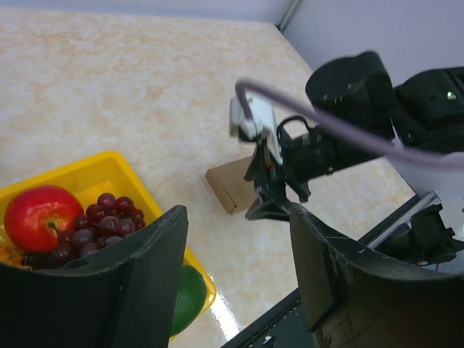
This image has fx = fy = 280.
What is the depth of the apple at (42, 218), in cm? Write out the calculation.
Physical size ~ 6.0 cm
Edge pixels: (16, 195), (58, 233)
Size in pixels = sqrt((58 - 16)**2 + (233 - 195)**2) = 57 px
Distance from the camera = focal length * physical size / size in pixels = 280 * 6.0 / 57 = 29.5 cm
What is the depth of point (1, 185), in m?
0.371
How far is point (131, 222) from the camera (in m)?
0.316
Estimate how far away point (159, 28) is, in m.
0.689
